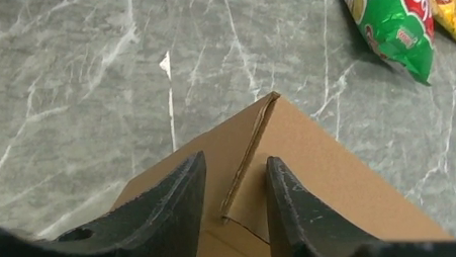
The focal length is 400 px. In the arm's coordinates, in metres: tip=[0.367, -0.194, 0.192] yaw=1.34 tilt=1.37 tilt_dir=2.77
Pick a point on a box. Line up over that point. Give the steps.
Box: pixel (338, 180)
Spot straight below the gripper: (234, 163)
Offset right in the image ~ 0.052 m
Offset up in the image ~ 0.001 m
Image right, in the arm's axes = (cos(yaw), sin(yaw)) = (cos(1.34), sin(1.34)) = (0.229, 0.973)
Image up, in the arm's axes = (-sin(yaw), cos(yaw)) = (-0.973, 0.229)
Move = offset right * image right + offset up * image up = 0.052 * (0.229, 0.973) + 0.001 * (-0.973, 0.229) = (0.011, 0.051) m
Target = tip + move = (0.367, -0.194) + (0.011, 0.051) = (0.378, -0.143) m
Length of the move = sqrt(0.011**2 + 0.051**2) = 0.052 m
Lined up already (within 0.02 m)? 0.052 >= 0.02, so no
